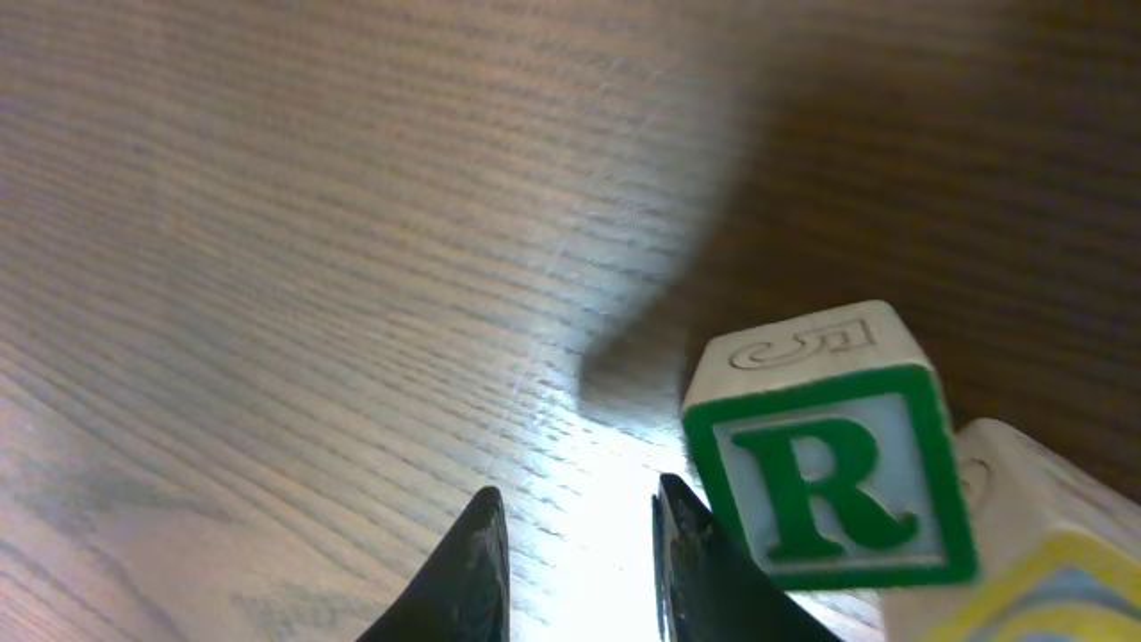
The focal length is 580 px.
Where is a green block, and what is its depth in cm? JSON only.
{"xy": [813, 416], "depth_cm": 7.1}
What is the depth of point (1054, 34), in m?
0.08
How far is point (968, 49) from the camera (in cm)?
8.0
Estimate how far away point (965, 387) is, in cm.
9.1
